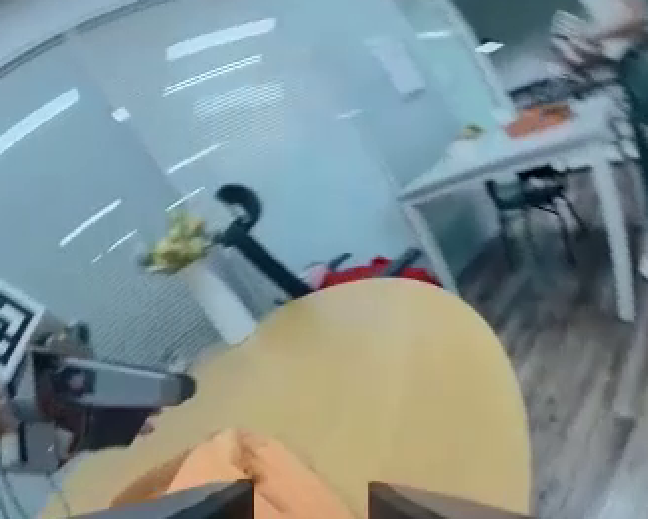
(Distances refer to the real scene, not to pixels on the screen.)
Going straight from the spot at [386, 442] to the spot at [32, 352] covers 28.9 cm.
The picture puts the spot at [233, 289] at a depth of 134.9 cm.
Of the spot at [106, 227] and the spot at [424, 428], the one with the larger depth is the spot at [106, 227].
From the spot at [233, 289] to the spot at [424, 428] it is 124.8 cm.
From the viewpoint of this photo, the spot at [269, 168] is 151.3 cm away.
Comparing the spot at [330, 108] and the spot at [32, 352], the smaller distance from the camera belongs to the spot at [32, 352].
